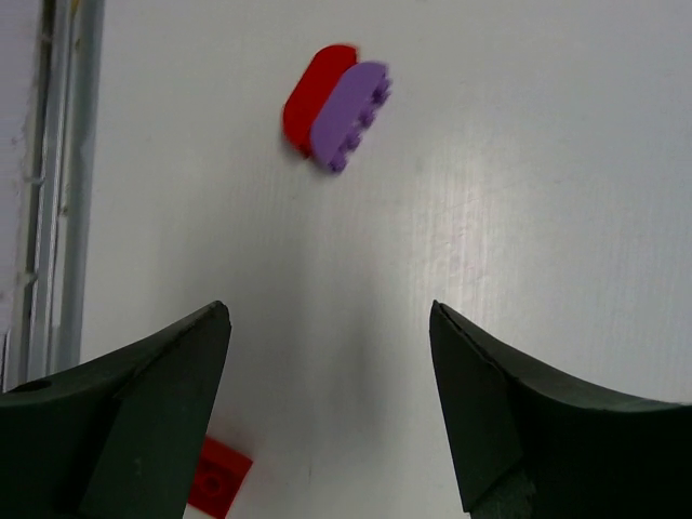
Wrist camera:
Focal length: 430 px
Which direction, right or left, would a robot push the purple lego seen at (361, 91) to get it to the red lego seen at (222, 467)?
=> left
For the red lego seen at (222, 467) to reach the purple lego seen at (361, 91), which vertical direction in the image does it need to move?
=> up
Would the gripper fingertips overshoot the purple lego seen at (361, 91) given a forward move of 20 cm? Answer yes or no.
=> yes
